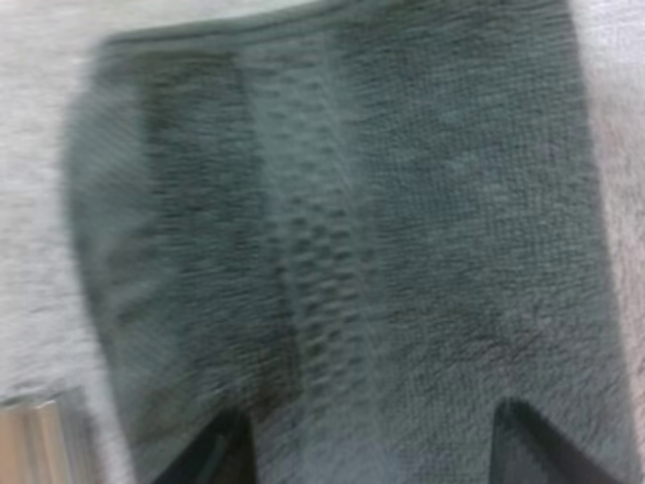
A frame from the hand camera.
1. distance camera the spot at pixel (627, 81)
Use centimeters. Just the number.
14.4
